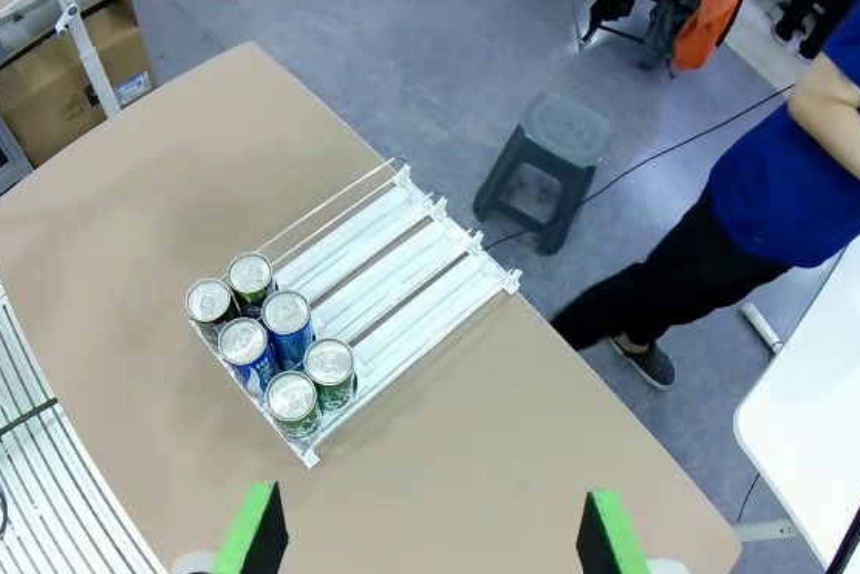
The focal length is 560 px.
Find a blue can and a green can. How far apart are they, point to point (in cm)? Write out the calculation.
Blue can: at (285, 308), depth: about 50.6 cm
Green can: at (291, 393), depth: about 54.4 cm
Difference across the image: about 8.2 cm
Depth difference = 54.4 - 50.6 = 3.8 cm
Total distance = sqrt(difference across the image^2 + depth difference^2) = sqrt(8.2^2 + 3.8^2) = 9.0 cm
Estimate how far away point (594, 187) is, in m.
1.99
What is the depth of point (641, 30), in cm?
227.6
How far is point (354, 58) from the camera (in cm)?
202.4
